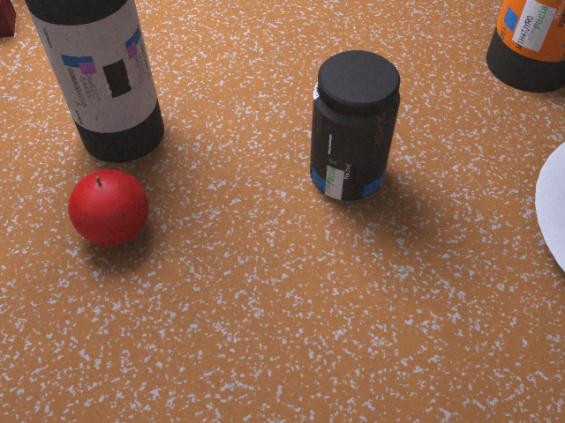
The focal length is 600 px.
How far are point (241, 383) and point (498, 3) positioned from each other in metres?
0.52

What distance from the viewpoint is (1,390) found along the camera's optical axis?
430 millimetres

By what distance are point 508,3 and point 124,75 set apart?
1.183 feet

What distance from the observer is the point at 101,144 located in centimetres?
53.3

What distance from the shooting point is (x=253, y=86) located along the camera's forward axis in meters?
0.61

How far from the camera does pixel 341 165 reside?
482 mm

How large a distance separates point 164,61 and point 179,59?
0.051 ft

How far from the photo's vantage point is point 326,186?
20.19 inches

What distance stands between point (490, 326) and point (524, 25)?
286mm

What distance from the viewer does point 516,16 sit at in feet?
1.83

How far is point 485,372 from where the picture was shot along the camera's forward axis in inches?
17.11

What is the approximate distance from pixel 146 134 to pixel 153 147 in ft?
0.07

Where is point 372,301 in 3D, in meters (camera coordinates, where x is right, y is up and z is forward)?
(0.070, -0.070, 0.468)

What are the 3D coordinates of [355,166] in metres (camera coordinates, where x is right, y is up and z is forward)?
(0.058, 0.036, 0.481)

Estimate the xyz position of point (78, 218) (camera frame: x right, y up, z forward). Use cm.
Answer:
(-15.5, -0.5, 46.3)

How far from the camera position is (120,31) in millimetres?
452

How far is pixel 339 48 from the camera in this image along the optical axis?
2.112 ft

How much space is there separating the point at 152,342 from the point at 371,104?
0.24 meters
